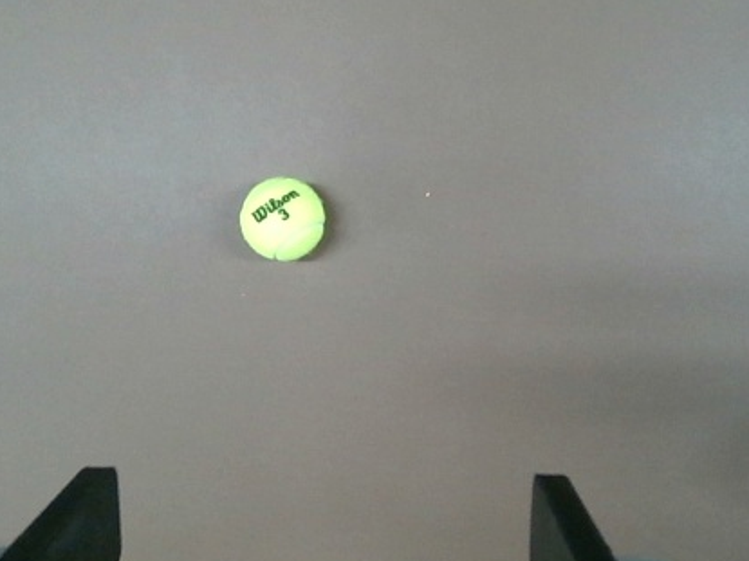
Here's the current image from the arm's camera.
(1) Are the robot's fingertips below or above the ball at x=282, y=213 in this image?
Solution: Below.
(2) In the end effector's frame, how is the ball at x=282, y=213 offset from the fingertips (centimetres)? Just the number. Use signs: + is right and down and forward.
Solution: (-5.9, -5.6, 39.3)
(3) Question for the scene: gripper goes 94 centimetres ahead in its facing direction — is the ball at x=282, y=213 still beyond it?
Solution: No.
